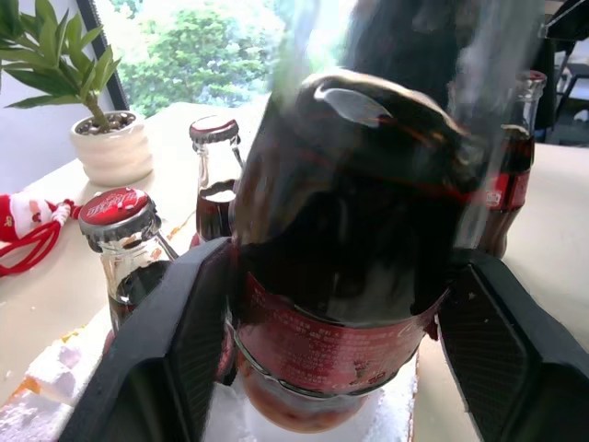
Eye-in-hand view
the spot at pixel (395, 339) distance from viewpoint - 8.2 cm
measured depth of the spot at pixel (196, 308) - 6.7 cm
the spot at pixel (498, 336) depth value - 6.6 cm
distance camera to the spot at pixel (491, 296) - 7.0 cm
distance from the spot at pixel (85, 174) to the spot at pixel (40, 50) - 16.8 cm
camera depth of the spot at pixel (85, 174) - 53.1 cm
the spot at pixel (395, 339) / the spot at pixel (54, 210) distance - 46.7 cm
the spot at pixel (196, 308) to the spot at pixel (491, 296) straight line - 5.6 cm
